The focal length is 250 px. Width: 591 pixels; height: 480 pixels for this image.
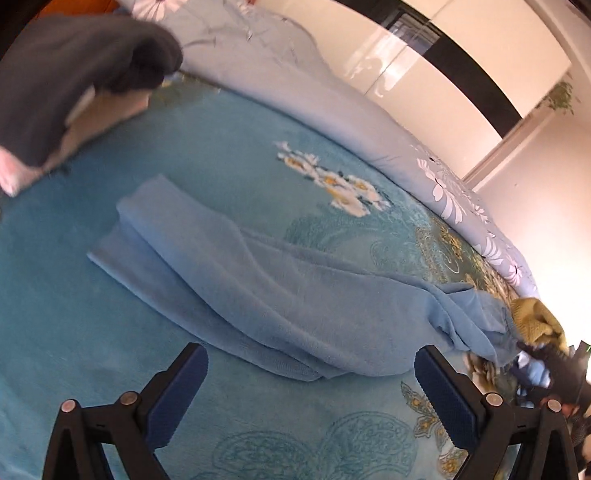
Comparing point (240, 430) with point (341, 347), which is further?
point (341, 347)

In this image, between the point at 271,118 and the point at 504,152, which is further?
the point at 504,152

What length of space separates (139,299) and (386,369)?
211 millimetres

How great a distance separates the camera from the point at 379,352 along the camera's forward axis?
0.20m

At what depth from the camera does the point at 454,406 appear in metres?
0.06

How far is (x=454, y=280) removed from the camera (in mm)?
399

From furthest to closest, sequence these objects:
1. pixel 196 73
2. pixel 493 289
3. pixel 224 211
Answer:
pixel 493 289, pixel 196 73, pixel 224 211

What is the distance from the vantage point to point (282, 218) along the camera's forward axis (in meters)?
0.27

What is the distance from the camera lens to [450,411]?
60 millimetres

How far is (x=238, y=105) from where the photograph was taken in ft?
1.40

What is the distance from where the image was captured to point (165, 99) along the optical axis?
332 millimetres

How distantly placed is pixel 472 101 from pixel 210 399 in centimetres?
208.8

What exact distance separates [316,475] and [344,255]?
0.727 ft

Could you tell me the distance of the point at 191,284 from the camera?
16.8cm

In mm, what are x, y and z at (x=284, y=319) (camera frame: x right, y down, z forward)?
(-9, 59, 179)

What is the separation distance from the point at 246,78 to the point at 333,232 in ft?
1.37

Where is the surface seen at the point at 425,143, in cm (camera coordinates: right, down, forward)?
(97.4, -77.0, 162.2)

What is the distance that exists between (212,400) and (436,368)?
0.13 m

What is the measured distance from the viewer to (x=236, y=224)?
0.23 m

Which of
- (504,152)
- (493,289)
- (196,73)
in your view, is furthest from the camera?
(504,152)

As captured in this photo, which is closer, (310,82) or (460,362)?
(460,362)

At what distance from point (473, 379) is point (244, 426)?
31.3 cm

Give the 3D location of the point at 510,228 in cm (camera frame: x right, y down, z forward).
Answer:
(186.9, -16.9, 159.1)
